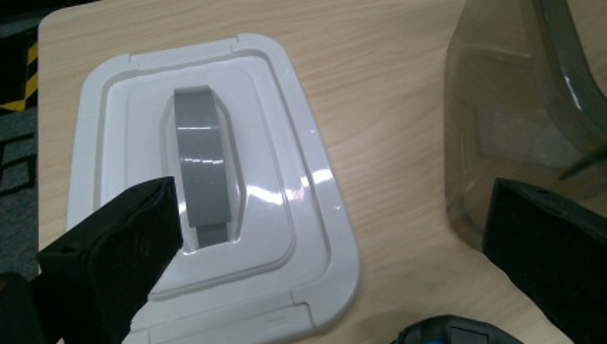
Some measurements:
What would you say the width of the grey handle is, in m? 0.025
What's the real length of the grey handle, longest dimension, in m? 0.097
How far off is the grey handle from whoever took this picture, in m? 0.179
